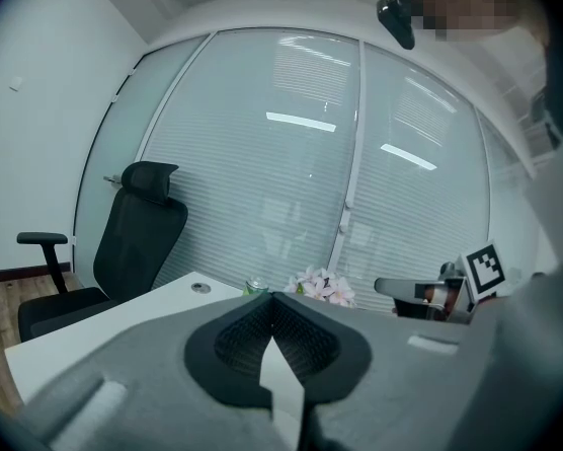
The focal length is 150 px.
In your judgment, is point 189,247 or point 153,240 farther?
point 189,247

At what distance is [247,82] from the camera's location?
0.616m

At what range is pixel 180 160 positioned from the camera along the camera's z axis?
0.631 metres

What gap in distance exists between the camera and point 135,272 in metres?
0.432

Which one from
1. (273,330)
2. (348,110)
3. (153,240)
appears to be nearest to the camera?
(273,330)

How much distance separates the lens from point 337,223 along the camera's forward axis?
0.600 metres

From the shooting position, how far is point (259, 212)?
24.28 inches

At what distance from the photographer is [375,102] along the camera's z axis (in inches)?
23.16

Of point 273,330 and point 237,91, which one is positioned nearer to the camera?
point 273,330

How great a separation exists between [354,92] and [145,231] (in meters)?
1.163

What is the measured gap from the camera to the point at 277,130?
61.2 centimetres

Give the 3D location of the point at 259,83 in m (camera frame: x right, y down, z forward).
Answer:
(-0.104, -0.739, 0.613)

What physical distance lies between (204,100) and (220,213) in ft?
2.109

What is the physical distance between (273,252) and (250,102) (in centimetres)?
72.2

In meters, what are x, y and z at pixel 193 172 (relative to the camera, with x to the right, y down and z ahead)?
(-0.408, -0.246, 0.628)

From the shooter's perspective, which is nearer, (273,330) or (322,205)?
(273,330)

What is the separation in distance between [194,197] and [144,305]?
490 mm

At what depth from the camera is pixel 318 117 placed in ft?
1.980

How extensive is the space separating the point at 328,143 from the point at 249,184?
0.388 meters

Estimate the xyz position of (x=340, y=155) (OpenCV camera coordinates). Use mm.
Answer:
(256, -298, 601)

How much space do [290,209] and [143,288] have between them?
64.4 centimetres

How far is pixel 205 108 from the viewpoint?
24.61 inches

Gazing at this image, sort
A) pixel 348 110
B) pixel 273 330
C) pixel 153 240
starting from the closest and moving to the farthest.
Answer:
pixel 273 330 < pixel 153 240 < pixel 348 110
